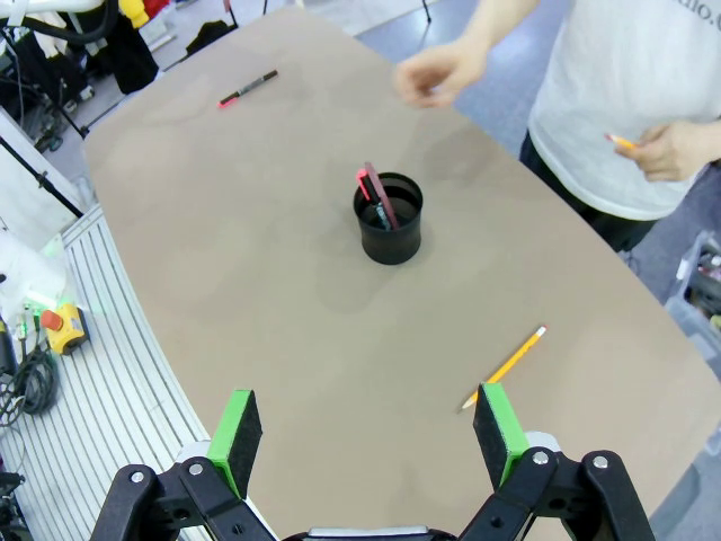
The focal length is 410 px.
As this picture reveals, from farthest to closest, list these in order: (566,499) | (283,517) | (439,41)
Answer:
(439,41) → (283,517) → (566,499)

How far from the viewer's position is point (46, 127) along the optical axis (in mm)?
2107

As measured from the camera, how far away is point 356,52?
725 mm

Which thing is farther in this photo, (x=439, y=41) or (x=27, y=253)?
(x=439, y=41)

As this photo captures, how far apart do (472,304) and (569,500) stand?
438 millimetres

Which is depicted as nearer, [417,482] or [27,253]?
[417,482]

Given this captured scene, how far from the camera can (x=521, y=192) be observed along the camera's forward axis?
0.572m

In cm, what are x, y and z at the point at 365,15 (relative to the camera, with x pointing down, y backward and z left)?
(-166.4, -219.0, -2.3)

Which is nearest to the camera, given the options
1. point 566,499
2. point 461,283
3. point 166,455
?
point 566,499

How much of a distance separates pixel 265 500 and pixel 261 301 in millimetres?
266

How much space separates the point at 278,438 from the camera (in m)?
0.481

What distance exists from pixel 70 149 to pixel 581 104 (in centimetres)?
274.5

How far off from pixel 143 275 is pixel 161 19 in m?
2.834

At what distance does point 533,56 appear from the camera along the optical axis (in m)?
1.957

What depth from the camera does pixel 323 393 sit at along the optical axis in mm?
497

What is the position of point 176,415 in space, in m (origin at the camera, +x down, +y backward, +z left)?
(0.232, -0.635, 0.321)

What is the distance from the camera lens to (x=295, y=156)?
63.8 centimetres

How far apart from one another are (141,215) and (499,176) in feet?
1.949

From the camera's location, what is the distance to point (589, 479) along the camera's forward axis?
86 millimetres

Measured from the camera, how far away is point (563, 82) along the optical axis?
0.572 meters

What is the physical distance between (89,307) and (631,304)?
0.987m

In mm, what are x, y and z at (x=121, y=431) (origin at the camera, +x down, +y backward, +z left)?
(277, -633, 446)

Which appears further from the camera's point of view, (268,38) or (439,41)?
(439,41)
